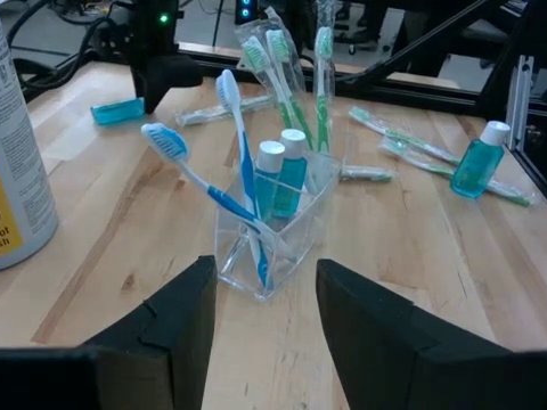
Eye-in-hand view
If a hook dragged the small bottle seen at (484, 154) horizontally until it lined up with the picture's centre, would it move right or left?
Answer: Left
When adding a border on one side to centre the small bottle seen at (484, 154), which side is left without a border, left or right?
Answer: Left
